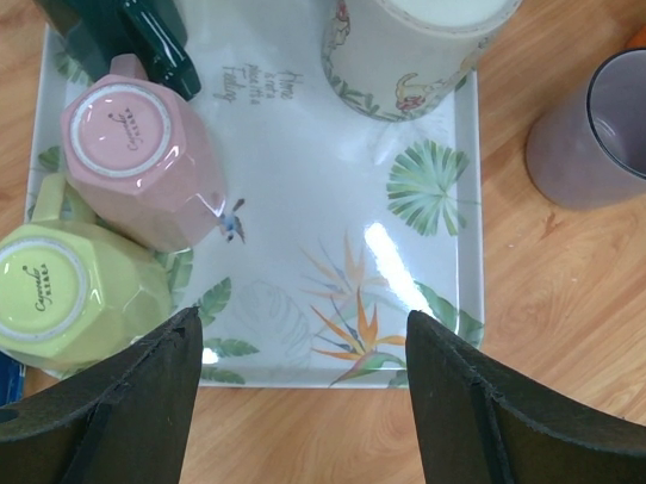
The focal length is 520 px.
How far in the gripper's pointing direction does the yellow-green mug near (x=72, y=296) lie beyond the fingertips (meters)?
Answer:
0.05 m
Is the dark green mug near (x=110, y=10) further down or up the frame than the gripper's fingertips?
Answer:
up
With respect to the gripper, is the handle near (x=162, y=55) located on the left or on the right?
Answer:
left
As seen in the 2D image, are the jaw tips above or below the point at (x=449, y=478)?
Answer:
above
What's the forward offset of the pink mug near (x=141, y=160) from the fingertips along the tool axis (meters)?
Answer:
0.11 m
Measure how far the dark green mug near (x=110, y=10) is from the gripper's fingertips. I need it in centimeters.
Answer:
23 cm
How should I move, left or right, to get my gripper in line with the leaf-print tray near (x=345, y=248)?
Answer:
right
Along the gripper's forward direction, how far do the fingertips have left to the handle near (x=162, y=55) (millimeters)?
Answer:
206 mm
